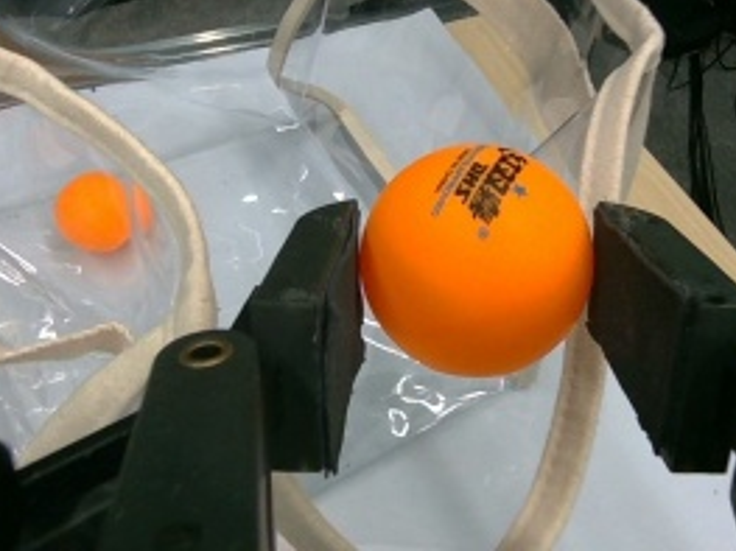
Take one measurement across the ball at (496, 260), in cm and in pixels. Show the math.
True size: about 3.5 cm
Edge pixels: (362, 260), (591, 260)
Size in the image = 591 - 362 = 229 px
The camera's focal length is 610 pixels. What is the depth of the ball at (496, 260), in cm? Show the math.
Distance = focal length * true size / size in the image = 610 * 3.5 / 229 = 9.3 cm
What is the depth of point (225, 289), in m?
0.314
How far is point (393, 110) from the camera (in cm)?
40.4
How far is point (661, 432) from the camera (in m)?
0.075
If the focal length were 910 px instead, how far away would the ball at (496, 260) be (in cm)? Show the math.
Distance = focal length * true size / size in the image = 910 * 3.5 / 229 = 13.9 cm
